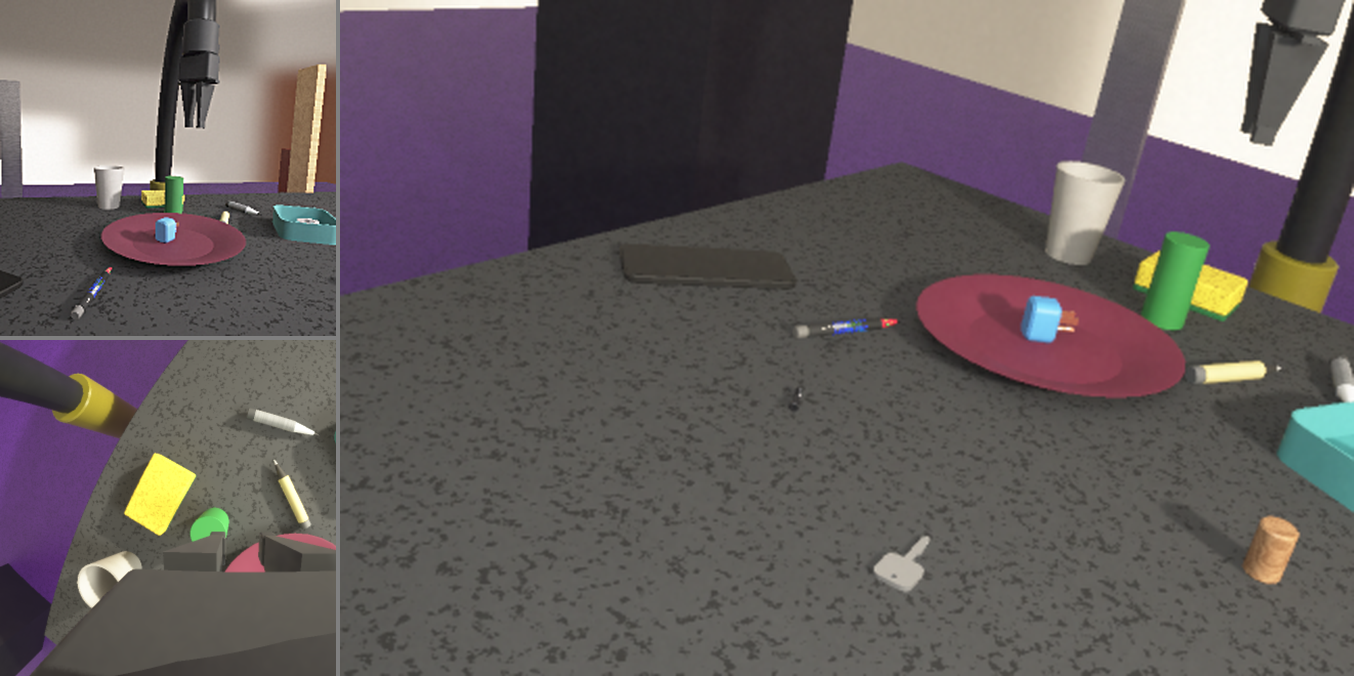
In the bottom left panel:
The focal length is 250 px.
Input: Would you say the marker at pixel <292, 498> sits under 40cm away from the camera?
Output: yes
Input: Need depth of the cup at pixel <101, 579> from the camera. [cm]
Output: Maybe 38.0cm.
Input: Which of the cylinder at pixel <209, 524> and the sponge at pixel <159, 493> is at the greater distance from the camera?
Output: The farther one is the sponge.
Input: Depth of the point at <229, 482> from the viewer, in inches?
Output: The depth is 14.0in.
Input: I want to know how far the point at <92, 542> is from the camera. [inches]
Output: 16.9in.
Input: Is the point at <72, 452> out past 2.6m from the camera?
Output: no
